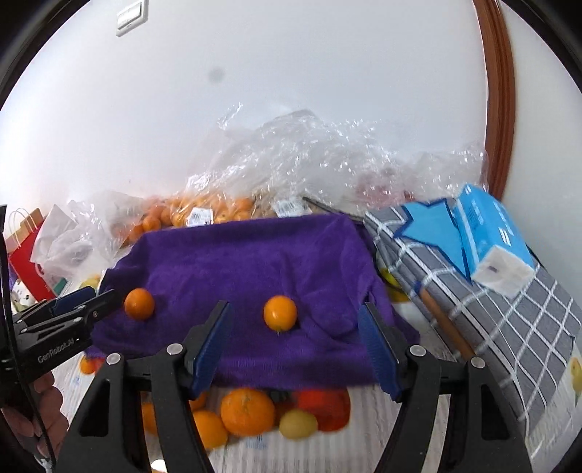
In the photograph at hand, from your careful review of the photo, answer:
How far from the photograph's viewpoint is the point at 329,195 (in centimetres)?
34.4

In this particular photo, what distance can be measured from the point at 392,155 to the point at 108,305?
17.81 inches

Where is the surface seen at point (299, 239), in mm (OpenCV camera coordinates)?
(6, -10, 310)

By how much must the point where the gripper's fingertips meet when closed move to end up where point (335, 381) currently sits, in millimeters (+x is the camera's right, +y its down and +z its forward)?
(31, 70, 25)

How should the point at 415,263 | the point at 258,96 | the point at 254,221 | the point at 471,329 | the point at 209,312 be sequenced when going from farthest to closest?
the point at 258,96
the point at 254,221
the point at 209,312
the point at 415,263
the point at 471,329

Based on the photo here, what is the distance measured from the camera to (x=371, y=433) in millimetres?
123

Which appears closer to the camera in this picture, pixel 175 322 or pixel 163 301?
pixel 175 322

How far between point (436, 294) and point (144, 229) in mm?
478

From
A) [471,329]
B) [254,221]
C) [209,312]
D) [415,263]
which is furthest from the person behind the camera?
[254,221]

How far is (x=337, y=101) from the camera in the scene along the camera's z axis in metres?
0.345

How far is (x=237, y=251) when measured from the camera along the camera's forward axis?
0.312m

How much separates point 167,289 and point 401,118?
19.56 inches

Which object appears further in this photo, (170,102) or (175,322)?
(170,102)

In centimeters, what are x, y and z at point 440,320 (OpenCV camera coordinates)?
(13.8, 6.9, 17.3)

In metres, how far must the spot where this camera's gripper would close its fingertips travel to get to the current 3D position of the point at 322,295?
0.114

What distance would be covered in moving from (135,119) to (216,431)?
22.01 inches

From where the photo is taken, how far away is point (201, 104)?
0.341 metres

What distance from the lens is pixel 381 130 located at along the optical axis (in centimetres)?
36.5

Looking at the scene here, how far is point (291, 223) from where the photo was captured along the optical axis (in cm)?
31.1

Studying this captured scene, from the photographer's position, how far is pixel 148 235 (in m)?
0.313

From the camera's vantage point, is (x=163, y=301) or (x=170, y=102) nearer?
(x=163, y=301)

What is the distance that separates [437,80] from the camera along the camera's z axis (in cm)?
29.1

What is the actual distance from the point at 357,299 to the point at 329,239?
0.346 feet

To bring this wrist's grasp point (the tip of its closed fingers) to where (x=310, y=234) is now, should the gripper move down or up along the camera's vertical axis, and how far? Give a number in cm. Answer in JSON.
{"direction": "up", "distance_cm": 5.4}

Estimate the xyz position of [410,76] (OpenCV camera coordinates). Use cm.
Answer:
(22.4, -33.3, 29.8)

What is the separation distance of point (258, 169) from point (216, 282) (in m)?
0.219

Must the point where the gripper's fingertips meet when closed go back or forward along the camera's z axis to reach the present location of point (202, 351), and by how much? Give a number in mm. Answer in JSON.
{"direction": "back", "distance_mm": 59}
